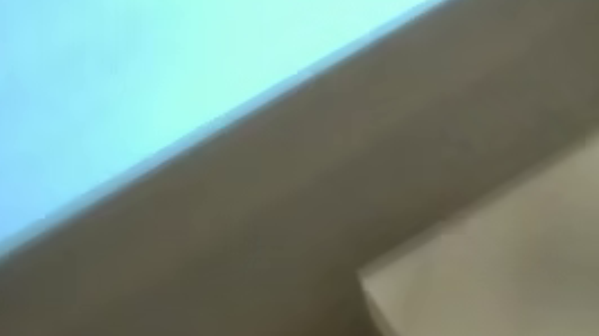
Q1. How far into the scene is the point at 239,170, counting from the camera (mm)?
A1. 742

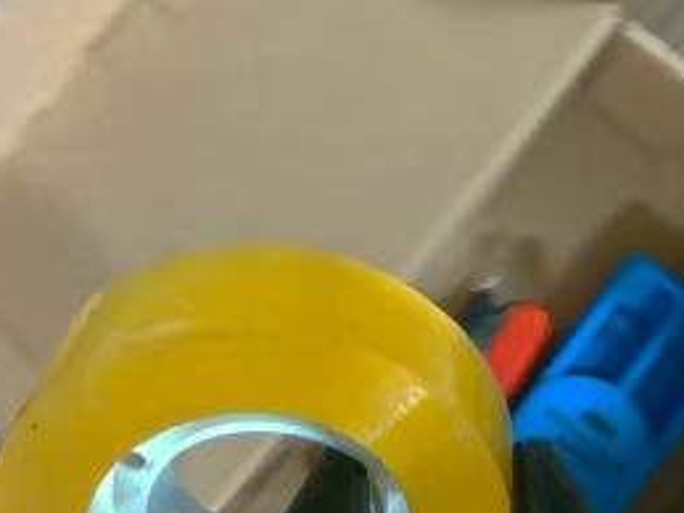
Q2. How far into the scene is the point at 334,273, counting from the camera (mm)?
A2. 97

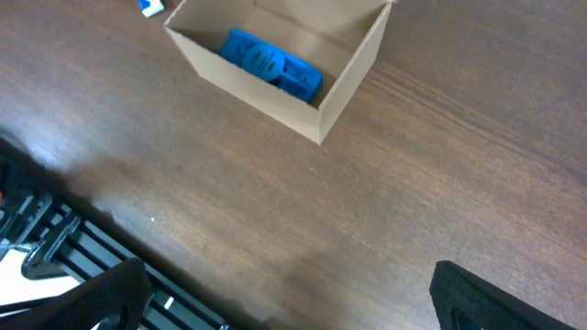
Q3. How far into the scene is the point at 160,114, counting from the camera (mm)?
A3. 397

